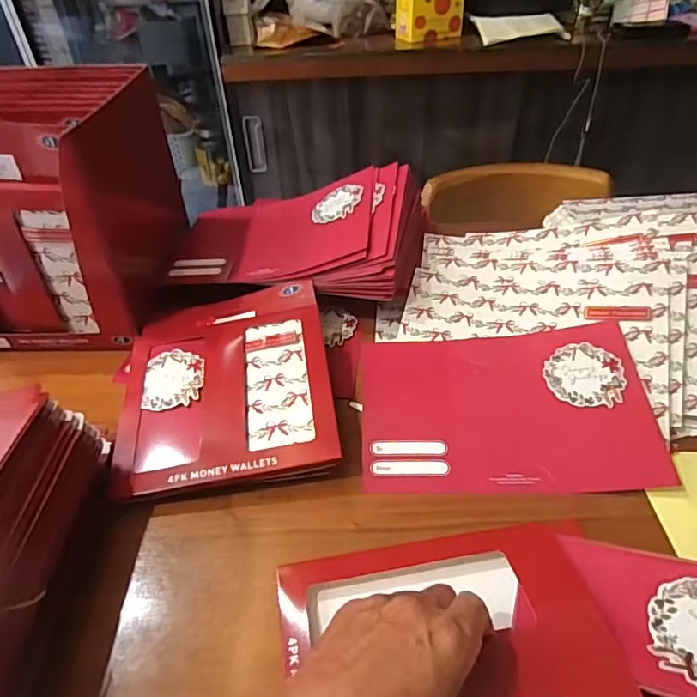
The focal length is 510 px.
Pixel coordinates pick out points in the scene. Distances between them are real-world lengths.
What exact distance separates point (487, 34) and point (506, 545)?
1154 mm

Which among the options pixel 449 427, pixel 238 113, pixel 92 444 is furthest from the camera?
pixel 238 113

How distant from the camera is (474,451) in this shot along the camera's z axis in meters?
0.449

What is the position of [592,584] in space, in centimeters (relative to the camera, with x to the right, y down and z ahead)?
(16.6, 16.0, 34.6)

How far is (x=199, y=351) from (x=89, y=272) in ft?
0.439

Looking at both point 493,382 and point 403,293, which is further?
point 403,293

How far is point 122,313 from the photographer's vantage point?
53.7 cm

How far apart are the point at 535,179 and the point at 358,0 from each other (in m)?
0.599

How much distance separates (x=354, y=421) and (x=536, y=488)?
0.167 m

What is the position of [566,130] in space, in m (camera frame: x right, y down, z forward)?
(0.506, -0.508, 1.188)

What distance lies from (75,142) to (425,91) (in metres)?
0.976

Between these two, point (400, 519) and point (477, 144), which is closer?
point (400, 519)

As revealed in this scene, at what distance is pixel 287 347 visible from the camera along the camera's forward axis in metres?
0.495

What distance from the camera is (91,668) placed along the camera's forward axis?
337 millimetres

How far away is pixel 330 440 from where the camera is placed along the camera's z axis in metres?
0.426

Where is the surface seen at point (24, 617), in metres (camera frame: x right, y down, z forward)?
(-0.196, 0.162, 0.308)

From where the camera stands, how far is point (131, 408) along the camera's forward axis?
467mm

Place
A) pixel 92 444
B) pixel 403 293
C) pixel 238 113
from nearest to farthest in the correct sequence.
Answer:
pixel 92 444 → pixel 403 293 → pixel 238 113

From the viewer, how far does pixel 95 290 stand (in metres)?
0.520

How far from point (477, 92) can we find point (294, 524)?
3.721ft

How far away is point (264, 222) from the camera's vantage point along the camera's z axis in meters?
0.655

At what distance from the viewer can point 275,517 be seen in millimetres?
415

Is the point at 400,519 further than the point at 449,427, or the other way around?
the point at 449,427
